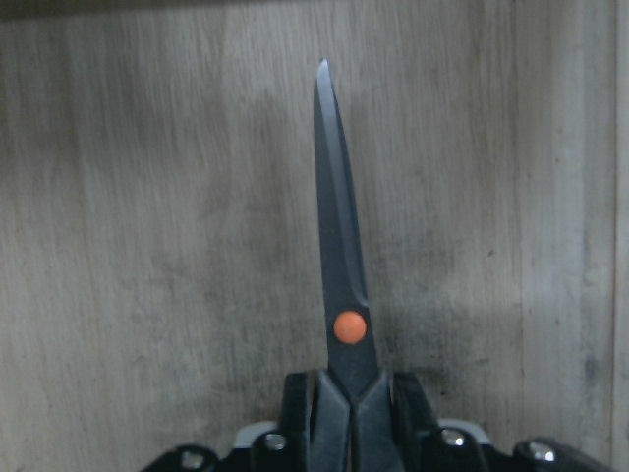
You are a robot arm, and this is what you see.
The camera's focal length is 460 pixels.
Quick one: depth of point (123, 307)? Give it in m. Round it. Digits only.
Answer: 0.16
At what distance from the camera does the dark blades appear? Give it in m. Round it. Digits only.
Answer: 0.14
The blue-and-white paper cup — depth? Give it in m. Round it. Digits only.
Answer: not in frame
